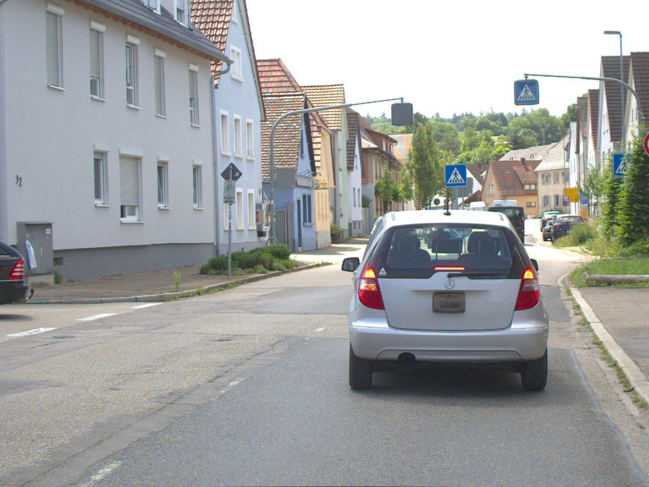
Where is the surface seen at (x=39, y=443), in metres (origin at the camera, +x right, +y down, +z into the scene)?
(-1.93, 1.34, 9.43)

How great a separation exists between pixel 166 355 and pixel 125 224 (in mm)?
19566

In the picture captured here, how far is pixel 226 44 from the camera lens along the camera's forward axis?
4570 centimetres

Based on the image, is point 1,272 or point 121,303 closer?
point 1,272

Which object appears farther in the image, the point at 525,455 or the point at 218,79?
the point at 218,79

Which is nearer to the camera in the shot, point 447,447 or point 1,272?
point 447,447

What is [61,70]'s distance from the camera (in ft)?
101

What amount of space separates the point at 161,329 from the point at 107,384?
262 inches

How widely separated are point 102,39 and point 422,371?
75.1ft

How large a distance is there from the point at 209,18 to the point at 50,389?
35.7m

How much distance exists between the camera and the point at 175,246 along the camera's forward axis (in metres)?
39.0

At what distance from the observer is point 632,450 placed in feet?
31.2

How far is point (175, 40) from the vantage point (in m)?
38.2

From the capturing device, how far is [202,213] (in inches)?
1629

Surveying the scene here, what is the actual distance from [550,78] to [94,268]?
1990cm

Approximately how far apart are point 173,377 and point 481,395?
9.86 ft

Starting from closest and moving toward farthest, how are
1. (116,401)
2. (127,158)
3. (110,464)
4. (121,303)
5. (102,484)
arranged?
(102,484)
(110,464)
(116,401)
(121,303)
(127,158)

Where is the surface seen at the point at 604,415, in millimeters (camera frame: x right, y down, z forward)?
(2227, 1360, 11040)

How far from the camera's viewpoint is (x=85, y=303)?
2559 centimetres

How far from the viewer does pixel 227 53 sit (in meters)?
42.4

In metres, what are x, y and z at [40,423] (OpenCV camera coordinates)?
(-2.09, 1.32, 10.24)

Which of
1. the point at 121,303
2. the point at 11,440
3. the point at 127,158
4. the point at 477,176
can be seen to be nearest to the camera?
the point at 11,440

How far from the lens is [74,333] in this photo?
61.9 ft
